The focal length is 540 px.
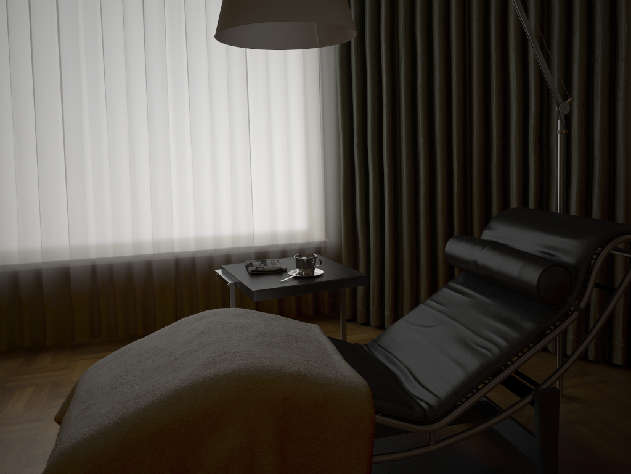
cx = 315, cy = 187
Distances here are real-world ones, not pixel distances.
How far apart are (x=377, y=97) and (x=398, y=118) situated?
169mm

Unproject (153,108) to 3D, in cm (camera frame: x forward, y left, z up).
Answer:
(299, 89, 43)

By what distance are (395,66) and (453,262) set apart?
53.9 inches

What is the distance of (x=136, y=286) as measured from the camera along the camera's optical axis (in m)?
3.02

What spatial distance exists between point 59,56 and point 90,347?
1.57 m

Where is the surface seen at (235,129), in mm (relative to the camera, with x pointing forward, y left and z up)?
(3119, 461, 332)

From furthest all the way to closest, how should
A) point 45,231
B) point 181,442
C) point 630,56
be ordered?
point 45,231
point 630,56
point 181,442

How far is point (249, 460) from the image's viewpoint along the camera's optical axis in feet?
4.38

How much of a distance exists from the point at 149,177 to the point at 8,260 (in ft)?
2.75

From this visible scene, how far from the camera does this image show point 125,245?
9.93 ft

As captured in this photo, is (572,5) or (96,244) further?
(96,244)

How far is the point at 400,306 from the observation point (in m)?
3.10

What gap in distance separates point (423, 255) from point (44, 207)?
204cm

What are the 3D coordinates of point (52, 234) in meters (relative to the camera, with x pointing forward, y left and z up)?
(2.91, 1.41, -0.25)

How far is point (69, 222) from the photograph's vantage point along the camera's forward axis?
291 centimetres

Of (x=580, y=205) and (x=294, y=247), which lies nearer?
(x=580, y=205)

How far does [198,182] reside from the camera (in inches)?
121

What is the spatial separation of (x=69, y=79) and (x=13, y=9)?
1.43 feet

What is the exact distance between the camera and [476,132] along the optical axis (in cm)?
283

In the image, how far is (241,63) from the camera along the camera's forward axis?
10.2 feet

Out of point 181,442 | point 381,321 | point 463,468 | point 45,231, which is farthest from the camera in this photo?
point 381,321

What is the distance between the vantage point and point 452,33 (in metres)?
2.83

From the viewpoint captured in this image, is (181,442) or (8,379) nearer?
(181,442)
